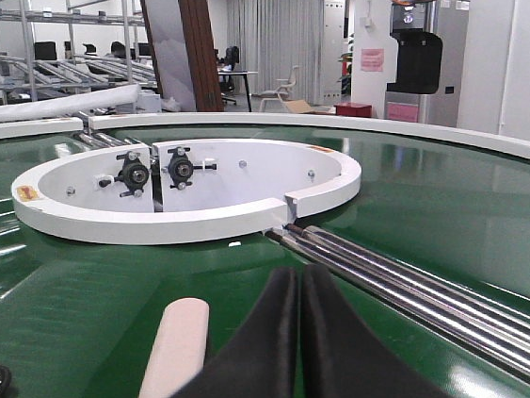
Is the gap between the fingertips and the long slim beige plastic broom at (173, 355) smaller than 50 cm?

yes

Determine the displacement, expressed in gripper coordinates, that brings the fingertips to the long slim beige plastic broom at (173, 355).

left: 8.3 cm, then down: 15.8 cm, then forward: 16.0 cm

